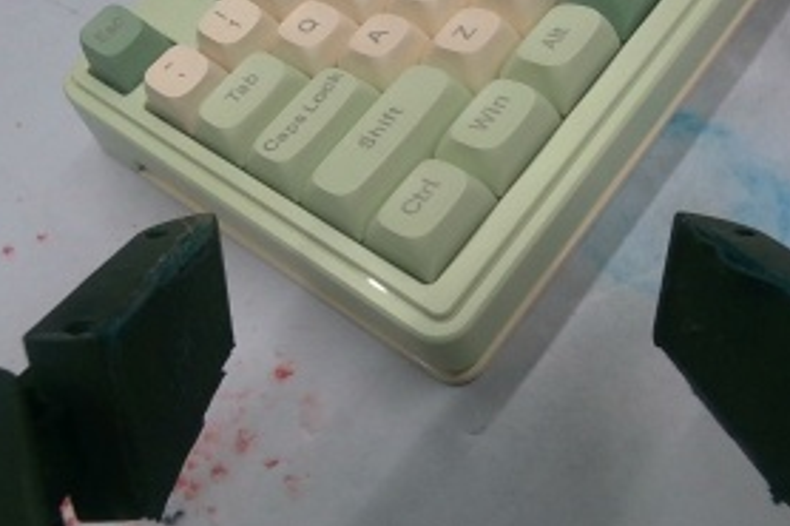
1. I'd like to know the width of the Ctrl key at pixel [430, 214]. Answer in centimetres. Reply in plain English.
I'd estimate 1.7 centimeters.
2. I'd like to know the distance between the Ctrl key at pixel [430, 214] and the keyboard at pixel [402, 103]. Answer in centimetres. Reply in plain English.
approx 3.0 centimeters
